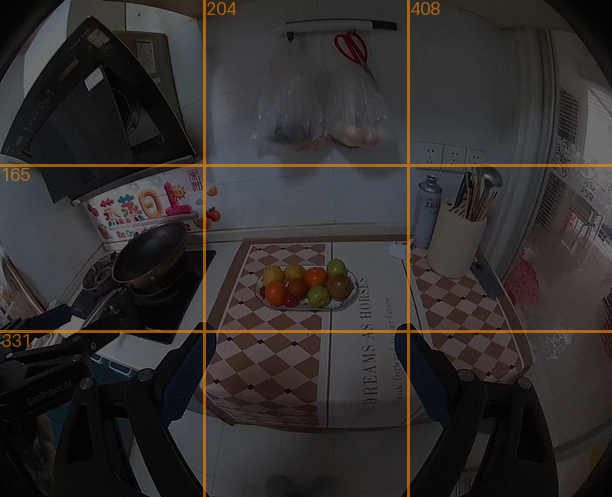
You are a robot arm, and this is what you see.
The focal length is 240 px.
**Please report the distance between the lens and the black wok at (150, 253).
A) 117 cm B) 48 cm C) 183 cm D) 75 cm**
D

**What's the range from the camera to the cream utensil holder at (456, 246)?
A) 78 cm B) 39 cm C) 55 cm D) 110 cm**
C

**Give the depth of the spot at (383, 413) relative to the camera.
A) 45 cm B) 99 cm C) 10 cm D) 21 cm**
A

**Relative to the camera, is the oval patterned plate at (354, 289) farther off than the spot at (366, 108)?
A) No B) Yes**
B

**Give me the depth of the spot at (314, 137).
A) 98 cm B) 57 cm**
B

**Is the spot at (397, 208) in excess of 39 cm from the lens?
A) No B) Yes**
B

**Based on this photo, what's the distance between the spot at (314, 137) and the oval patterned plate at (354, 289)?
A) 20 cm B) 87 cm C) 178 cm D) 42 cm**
D

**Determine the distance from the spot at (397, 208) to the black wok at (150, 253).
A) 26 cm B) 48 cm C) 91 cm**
C

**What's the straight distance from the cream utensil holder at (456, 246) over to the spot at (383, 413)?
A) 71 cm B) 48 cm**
B

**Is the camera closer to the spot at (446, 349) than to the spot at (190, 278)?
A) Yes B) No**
A

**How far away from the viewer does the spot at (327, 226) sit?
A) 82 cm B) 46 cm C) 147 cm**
A

